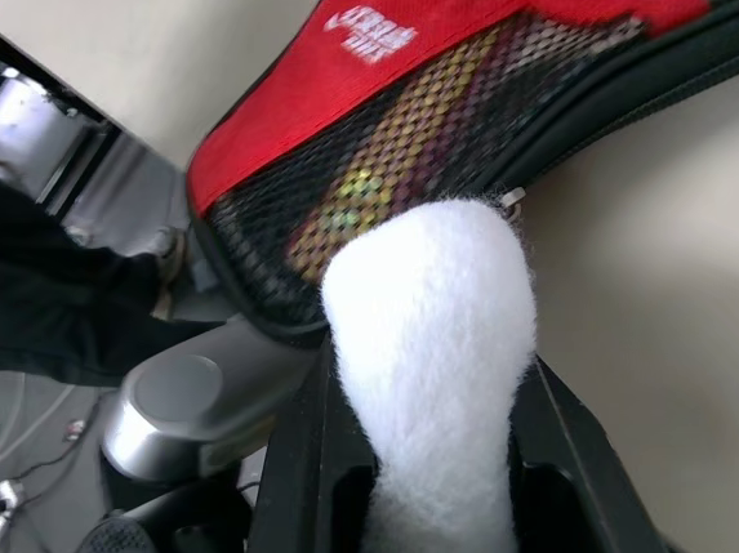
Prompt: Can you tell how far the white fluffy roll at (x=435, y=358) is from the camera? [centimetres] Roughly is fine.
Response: About 6 centimetres

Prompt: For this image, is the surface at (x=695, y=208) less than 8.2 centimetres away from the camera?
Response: No

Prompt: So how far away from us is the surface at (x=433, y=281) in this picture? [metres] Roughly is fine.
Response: About 0.06 metres

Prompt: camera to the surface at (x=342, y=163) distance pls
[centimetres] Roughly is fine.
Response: About 15 centimetres

